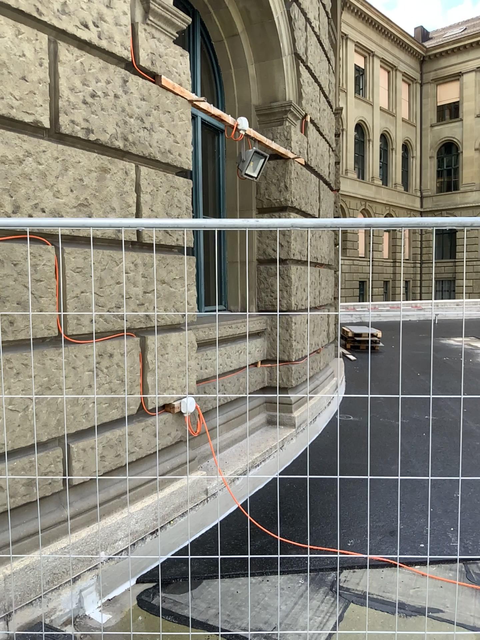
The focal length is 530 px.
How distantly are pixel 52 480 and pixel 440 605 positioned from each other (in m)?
2.12

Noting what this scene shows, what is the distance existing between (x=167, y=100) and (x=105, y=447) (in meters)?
2.14

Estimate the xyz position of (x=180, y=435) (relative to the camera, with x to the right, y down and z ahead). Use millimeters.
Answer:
(-403, 772, 3527)

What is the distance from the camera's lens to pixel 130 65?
306 cm

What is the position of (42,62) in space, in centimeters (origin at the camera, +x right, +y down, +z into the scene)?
(-95, -123, 257)

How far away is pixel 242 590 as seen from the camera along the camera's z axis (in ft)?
9.70

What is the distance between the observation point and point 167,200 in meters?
3.40

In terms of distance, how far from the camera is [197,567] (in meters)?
3.13

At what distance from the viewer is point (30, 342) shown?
2.28 meters

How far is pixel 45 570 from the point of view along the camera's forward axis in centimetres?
193

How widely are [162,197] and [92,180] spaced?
1.98 feet

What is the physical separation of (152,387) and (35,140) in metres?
1.42

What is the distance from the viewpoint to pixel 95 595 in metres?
2.81

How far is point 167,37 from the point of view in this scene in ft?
11.3

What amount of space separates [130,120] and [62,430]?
1.76m

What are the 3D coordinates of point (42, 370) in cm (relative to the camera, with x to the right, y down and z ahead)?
(-97, 25, 260)

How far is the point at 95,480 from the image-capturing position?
2.92 m
